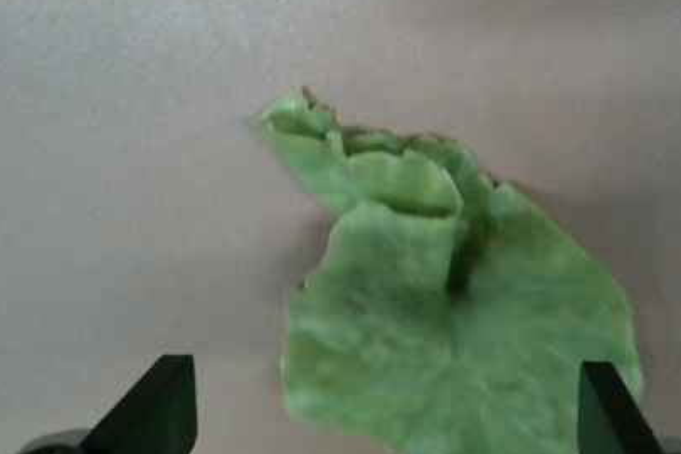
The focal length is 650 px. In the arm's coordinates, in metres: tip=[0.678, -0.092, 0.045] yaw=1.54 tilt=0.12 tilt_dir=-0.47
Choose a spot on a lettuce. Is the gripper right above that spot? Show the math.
Lettuce: at (449, 325)
Spot straight below the gripper: (403, 319)
Offset right in the picture ≈ 0.014 m
Offset up in the picture ≈ -0.004 m
Picture right, in the arm's axes = (cos(yaw), sin(yaw)) = (cos(1.54), sin(1.54)) = (0.031, 1.000)
Picture up, in the arm's axes = (-sin(yaw), cos(yaw)) = (-1.000, 0.031)
Move = offset right · picture right + offset up · picture up = 0.014 · (0.031, 1.000) + (-0.004) · (-1.000, 0.031) = (0.004, 0.014) m
Target = tip + move = (0.678, -0.092) + (0.004, 0.014) = (0.682, -0.078) m
Length of the move = √(0.004² + 0.014²) = 0.015 m
Lined up (within 0.02 m)? 0.015 < 0.02, so yes
